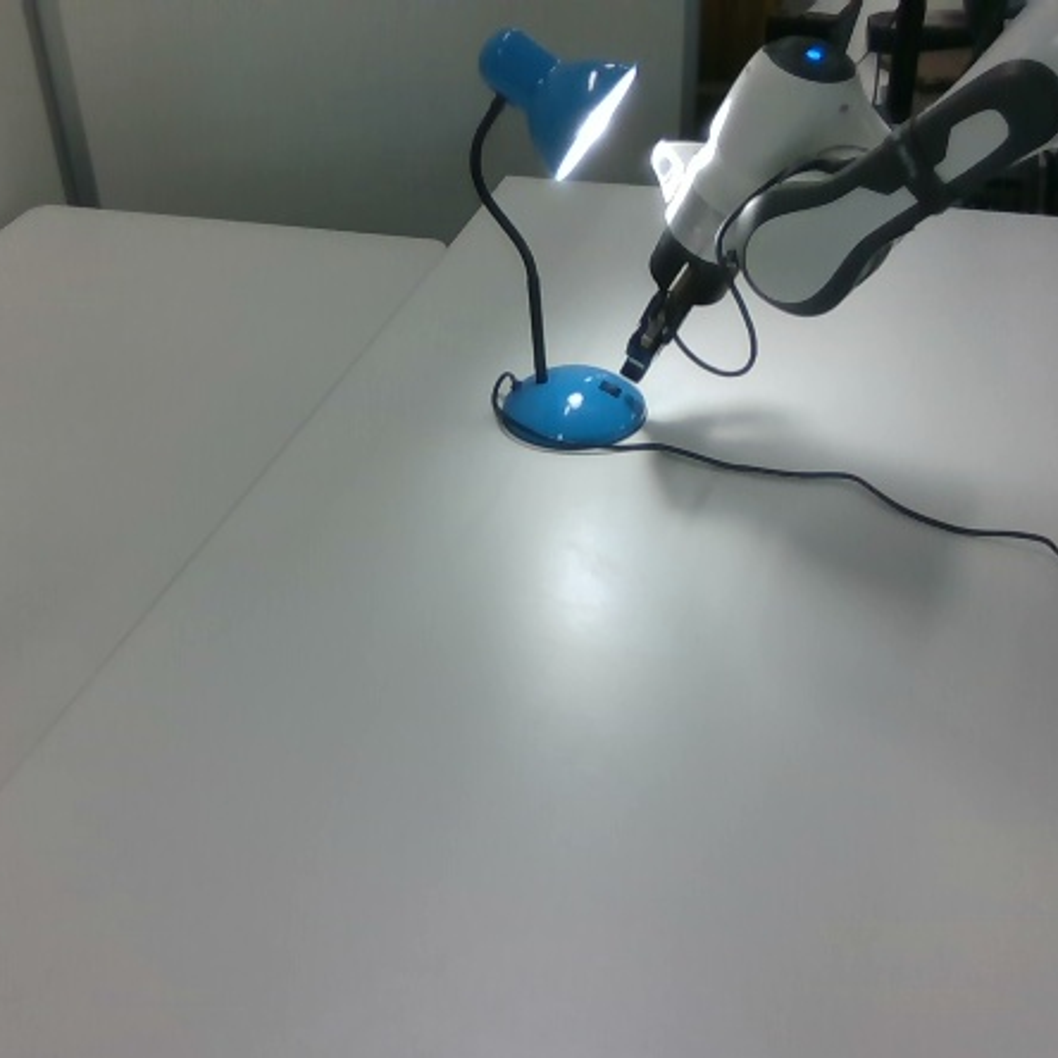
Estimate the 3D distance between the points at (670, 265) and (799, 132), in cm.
17.2
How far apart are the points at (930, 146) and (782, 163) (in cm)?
16.4
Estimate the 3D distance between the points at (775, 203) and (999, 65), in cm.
17.7
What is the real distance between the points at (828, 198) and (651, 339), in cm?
26.5
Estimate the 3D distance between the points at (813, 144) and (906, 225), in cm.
13.9
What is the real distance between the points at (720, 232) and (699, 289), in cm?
6.9
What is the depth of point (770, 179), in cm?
114.1
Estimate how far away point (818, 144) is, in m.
1.12
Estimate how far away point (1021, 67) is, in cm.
93.5
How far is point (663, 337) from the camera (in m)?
1.32
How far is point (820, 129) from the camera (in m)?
1.11
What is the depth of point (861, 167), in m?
1.01
